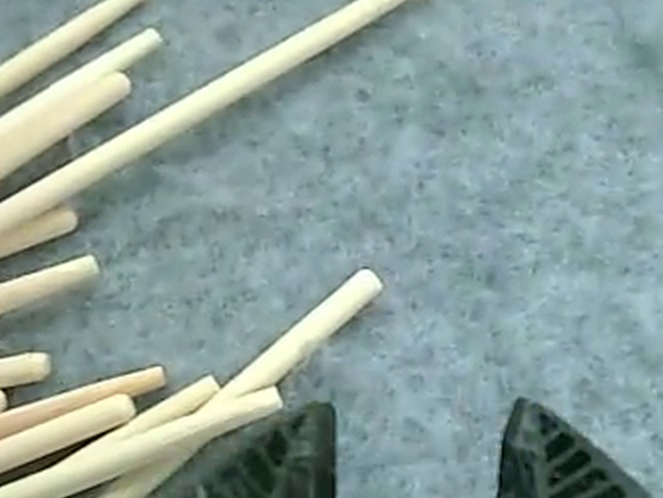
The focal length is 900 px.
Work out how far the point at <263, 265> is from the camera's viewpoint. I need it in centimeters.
In this image, the depth of the point at <263, 265> is roughly 17.8 cm.
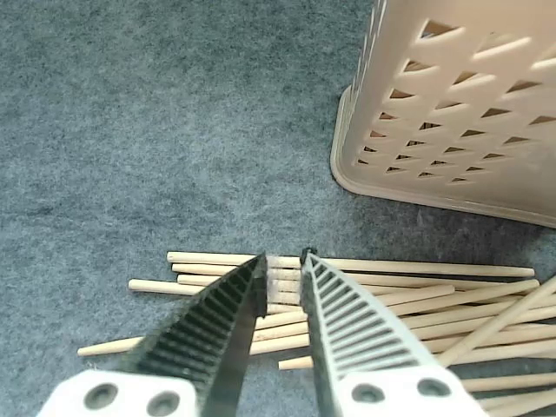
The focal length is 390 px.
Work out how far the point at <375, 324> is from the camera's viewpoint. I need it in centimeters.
In this image, the depth of the point at <375, 324> is roughly 9.3 cm.
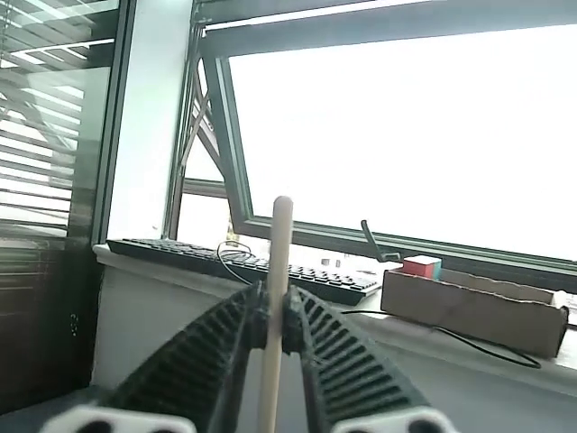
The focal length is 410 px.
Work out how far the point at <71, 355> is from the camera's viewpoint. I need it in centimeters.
In this image, the depth of the point at <71, 355> is roughly 70.1 cm.
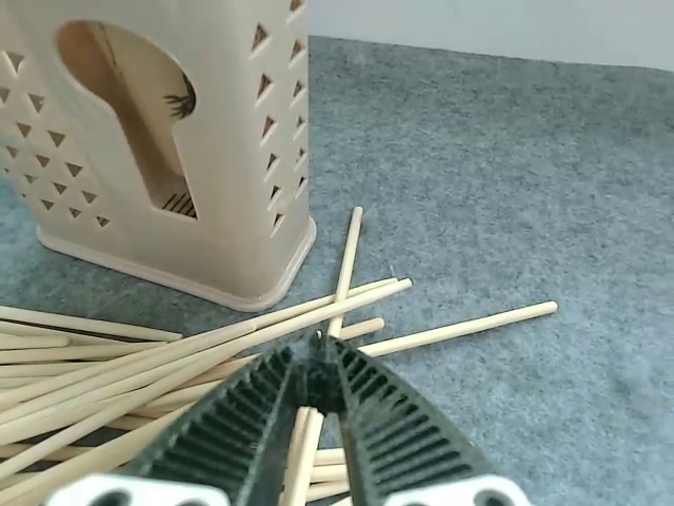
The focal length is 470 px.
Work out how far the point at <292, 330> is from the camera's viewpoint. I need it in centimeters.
In this image, the depth of the point at <292, 330> is roughly 21.3 cm.
